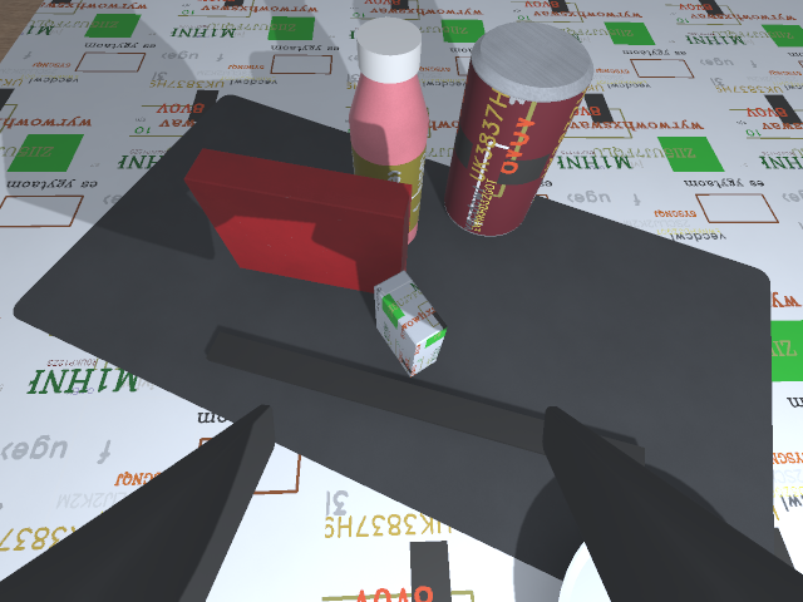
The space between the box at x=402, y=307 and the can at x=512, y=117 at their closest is 8.5 centimetres.
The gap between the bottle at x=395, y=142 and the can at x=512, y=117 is 2.5 centimetres.
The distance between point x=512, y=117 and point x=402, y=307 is 11.7 centimetres.
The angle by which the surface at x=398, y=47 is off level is 0°.
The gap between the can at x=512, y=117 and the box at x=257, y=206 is 5.6 centimetres.
